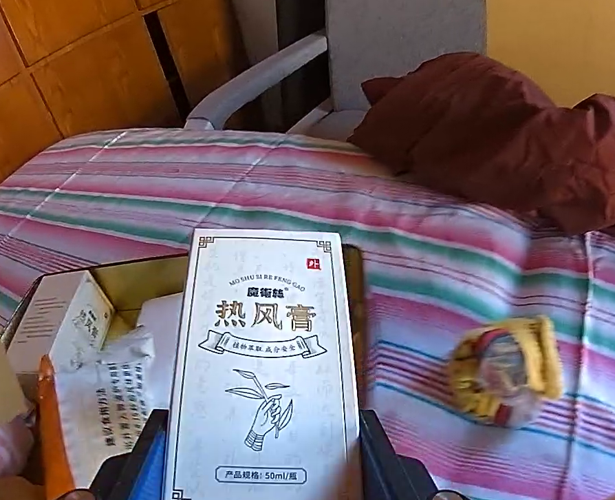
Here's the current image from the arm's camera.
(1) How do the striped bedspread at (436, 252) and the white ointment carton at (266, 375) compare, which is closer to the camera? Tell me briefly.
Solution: Looks like the white ointment carton.
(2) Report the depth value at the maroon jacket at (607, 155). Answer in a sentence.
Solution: It's roughly 0.246 metres from the lens.
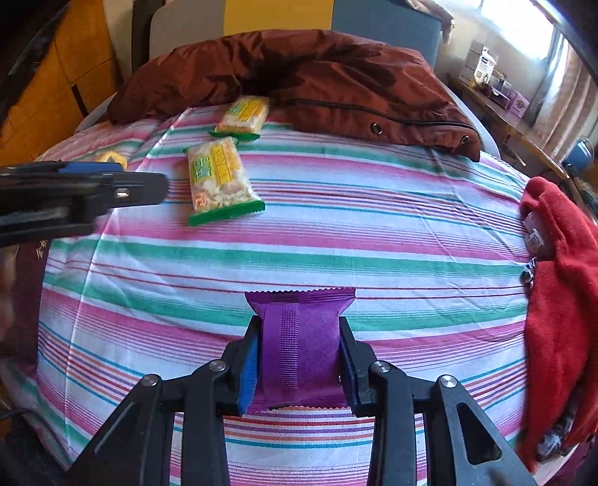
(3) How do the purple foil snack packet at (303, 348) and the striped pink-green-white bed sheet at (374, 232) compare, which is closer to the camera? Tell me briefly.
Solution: Looks like the purple foil snack packet.
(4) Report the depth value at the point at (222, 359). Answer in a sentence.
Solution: It's roughly 0.081 metres from the lens.
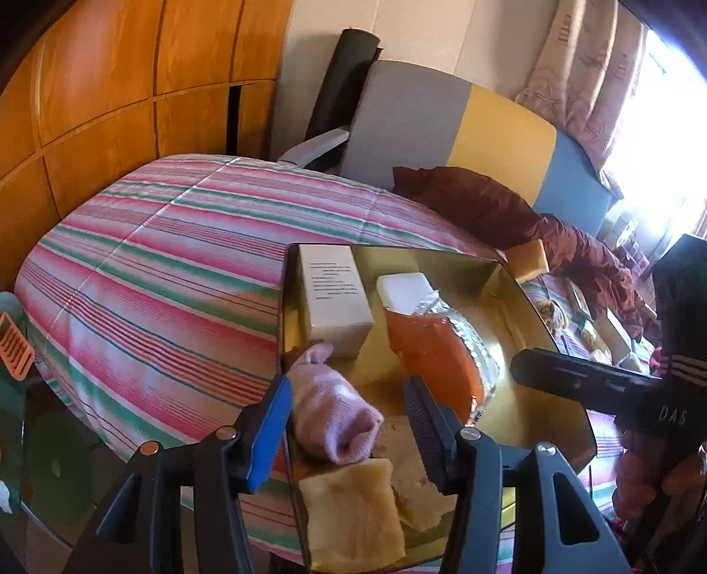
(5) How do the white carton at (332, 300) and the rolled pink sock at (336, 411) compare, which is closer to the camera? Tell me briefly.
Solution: Looks like the rolled pink sock.
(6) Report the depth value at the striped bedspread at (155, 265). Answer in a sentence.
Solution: It's roughly 0.268 metres from the lens.
